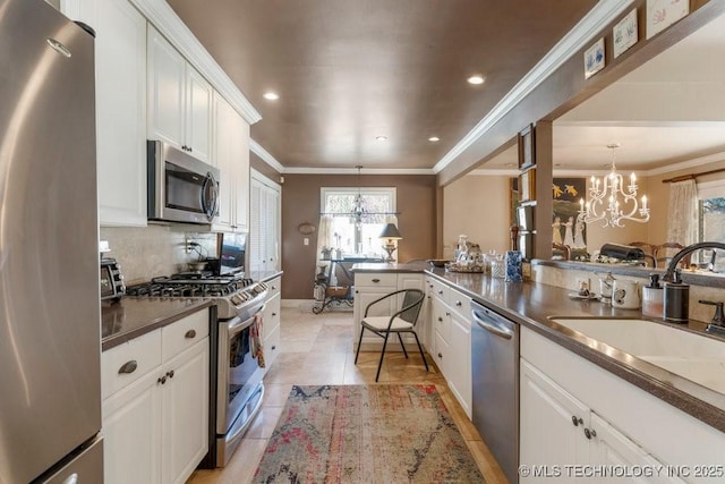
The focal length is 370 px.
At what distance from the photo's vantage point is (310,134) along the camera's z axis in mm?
4465

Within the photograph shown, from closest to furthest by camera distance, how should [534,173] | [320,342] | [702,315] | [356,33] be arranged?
1. [702,315]
2. [356,33]
3. [534,173]
4. [320,342]

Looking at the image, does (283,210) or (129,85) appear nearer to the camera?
(129,85)

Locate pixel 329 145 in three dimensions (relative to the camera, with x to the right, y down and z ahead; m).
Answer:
(-0.45, -1.30, 5.01)

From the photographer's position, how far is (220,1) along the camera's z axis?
6.37 ft

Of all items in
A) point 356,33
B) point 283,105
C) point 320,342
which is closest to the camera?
point 356,33

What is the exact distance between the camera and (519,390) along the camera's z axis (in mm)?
1598

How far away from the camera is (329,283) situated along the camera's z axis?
21.0 ft

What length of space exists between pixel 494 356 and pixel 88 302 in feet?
5.52

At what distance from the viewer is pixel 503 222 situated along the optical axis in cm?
692

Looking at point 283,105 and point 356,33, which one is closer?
point 356,33

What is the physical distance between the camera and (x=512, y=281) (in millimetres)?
2826

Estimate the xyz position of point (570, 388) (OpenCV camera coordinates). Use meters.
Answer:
(0.67, 0.47, 1.20)

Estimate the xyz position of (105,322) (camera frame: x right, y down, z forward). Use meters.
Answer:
(-0.93, 0.29, 1.35)

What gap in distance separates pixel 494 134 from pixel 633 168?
4683mm

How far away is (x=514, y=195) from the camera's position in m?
6.88

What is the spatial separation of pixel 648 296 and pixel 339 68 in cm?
233

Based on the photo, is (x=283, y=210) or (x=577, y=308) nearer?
(x=577, y=308)

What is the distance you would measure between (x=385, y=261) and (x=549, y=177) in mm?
3698

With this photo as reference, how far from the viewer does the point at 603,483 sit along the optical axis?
103 centimetres

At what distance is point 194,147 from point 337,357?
93.5 inches

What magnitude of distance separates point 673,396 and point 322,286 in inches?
224

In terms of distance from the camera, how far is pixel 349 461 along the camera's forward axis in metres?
2.00
